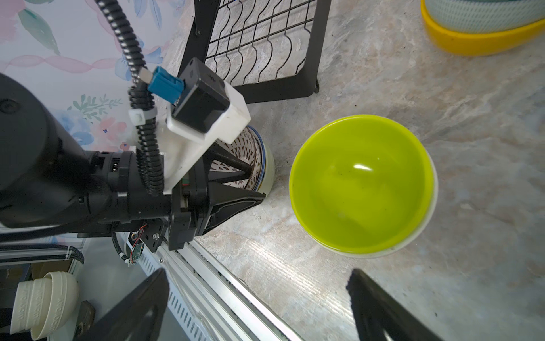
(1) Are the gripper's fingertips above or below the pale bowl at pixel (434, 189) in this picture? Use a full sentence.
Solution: The gripper's fingertips appear below the pale bowl at pixel (434, 189) in the picture.
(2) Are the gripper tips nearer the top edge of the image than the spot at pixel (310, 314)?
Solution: Yes.
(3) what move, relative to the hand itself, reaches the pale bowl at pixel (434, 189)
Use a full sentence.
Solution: In the end effector's own frame, reaching the pale bowl at pixel (434, 189) takes a move of 12.2 cm right, 1.6 cm up and 5.3 cm forward.
